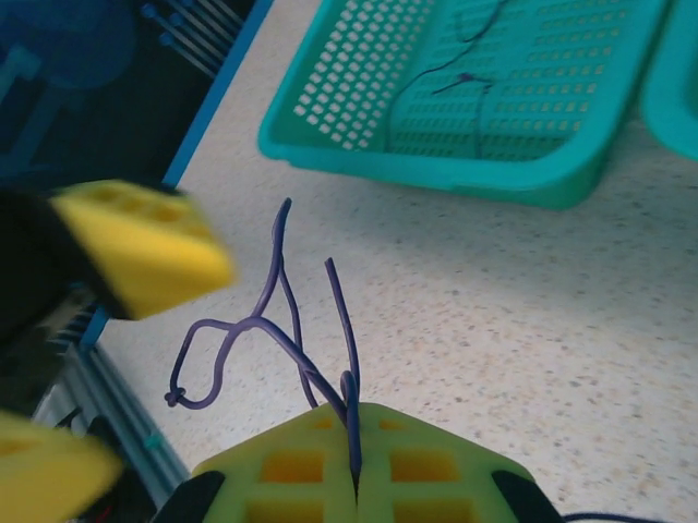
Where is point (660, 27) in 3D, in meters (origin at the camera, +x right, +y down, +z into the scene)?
(0.130, -0.100, 0.177)

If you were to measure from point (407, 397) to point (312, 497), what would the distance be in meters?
0.255

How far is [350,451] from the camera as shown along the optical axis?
0.068 meters

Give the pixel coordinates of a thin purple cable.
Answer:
(263,324)

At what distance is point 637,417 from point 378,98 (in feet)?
1.048

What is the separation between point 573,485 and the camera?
0.737 ft

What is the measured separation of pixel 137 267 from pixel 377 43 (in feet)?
1.073

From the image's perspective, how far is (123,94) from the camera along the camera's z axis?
2.183ft

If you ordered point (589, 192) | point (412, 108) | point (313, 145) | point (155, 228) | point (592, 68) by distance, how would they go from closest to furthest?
point (155, 228) → point (589, 192) → point (592, 68) → point (313, 145) → point (412, 108)

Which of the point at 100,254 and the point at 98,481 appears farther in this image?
the point at 100,254

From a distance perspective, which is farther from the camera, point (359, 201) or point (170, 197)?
point (359, 201)

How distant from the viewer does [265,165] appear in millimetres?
528

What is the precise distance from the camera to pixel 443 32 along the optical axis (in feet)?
1.333

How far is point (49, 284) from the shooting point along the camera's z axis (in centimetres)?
16.0

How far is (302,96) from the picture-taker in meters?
0.356

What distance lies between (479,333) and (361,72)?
0.252m

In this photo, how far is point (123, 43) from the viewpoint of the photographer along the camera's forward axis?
0.649m

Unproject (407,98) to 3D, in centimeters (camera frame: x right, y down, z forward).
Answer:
(5.4, -15.8, 40.2)

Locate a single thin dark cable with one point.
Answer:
(464, 80)
